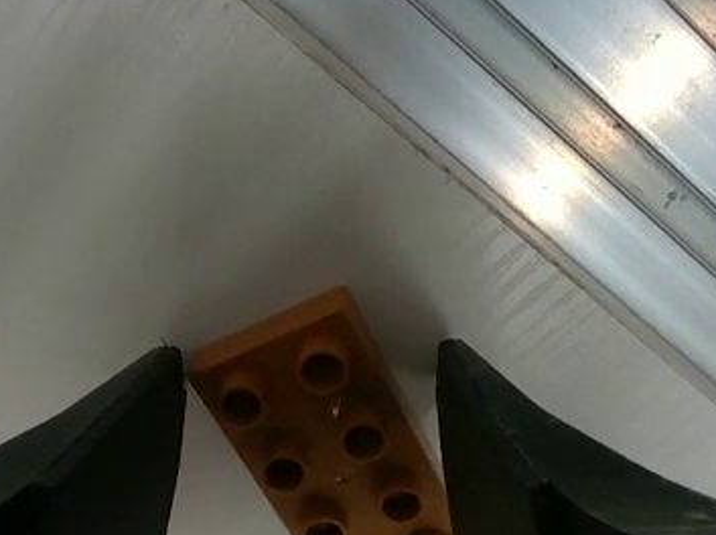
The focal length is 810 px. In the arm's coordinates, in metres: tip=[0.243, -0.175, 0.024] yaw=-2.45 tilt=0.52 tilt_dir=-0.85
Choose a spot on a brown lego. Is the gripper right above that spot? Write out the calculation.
Brown lego: pixel (301, 392)
Spot straight below the gripper: (310, 360)
Gap right in the picture ≈ -0.001 m
Gap up in the picture ≈ -0.003 m
Picture right, in the arm's axes = (cos(yaw), sin(yaw)) = (cos(-2.45), sin(-2.45)) = (-0.770, -0.638)
Picture up, in the arm's axes = (-sin(yaw), cos(yaw)) = (0.638, -0.770)
Move = gap right × picture right + gap up × picture up = -0.001 × (-0.770, -0.638) + (-0.003) × (0.638, -0.770) = (-0.001, 0.003) m
New position = tip + move = (0.243, -0.175) + (-0.001, 0.003) = (0.242, -0.172) m
Distance to move = √((-0.001)² + 0.003²) = 0.003 m
Lined up (within 0.02 m)? 0.003 < 0.02, so yes
